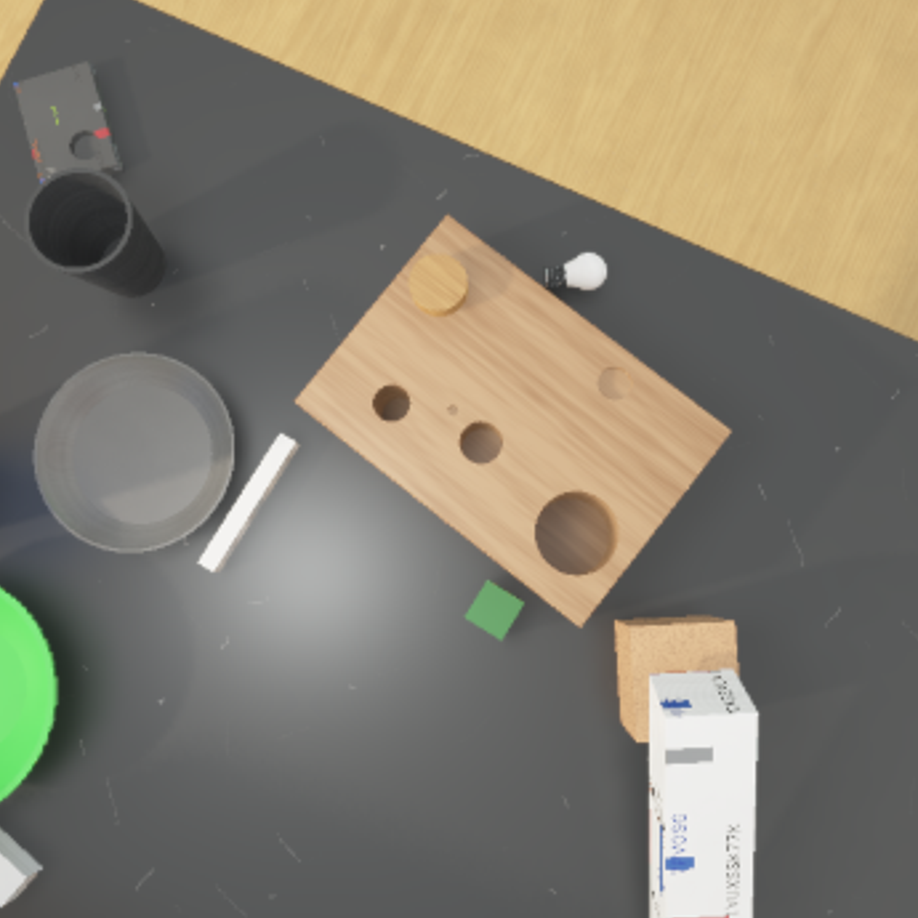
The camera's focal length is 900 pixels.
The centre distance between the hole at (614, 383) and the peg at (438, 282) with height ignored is 121 mm.
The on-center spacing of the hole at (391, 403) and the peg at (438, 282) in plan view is 76 mm.
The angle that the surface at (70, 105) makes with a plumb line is 90°.
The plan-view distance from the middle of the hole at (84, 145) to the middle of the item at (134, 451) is 216 mm.
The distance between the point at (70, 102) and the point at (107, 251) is 107 mm.
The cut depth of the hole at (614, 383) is 5 mm.
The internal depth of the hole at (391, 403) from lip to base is 42 mm.
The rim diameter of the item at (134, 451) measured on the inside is 127 mm.
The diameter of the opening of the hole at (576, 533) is 50 mm.
